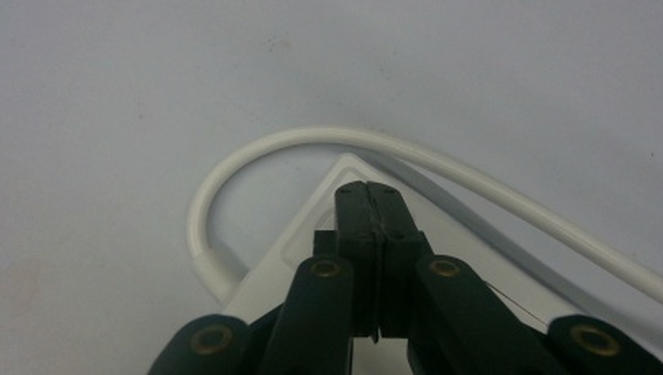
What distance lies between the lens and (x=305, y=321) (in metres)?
0.058

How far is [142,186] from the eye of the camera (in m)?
0.145

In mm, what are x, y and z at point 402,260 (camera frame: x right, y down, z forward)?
(15, 15, 75)

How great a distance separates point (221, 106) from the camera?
0.150 m

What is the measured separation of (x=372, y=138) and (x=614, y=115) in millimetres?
102

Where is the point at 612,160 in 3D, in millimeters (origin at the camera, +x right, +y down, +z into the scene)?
(114, -11, 143)

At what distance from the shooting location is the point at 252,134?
0.148 meters

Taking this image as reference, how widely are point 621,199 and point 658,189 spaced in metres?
0.016

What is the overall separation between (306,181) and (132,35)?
0.102 metres

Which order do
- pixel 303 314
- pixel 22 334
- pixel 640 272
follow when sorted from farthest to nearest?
pixel 22 334 → pixel 640 272 → pixel 303 314

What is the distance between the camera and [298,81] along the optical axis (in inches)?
5.96

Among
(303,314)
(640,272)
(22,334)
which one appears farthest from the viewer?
(22,334)

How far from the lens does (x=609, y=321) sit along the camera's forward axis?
132 millimetres

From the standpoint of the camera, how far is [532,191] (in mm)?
141

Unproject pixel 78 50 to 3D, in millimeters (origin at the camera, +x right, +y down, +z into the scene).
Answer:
(-111, -60, 157)

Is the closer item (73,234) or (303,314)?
(303,314)

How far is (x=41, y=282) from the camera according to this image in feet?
0.457

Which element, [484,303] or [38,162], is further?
[38,162]

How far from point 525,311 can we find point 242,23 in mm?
154

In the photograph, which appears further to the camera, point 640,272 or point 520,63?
point 520,63

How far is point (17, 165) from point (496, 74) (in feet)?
0.667

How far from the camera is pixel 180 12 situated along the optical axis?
0.159 meters

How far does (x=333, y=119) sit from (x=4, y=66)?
0.146 meters
